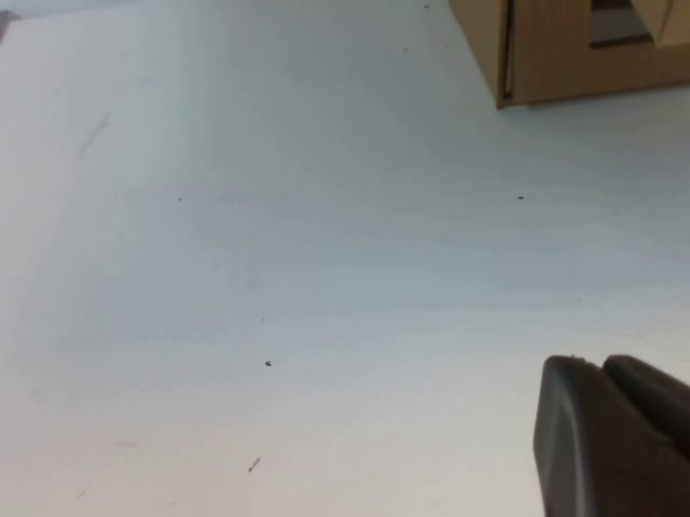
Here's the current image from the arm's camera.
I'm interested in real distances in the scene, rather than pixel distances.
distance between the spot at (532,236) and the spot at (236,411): 0.168 m.
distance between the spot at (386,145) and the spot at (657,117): 0.160 m.
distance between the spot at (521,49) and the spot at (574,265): 0.141 m.
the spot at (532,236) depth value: 0.328 m.
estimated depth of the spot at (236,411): 0.272 m.
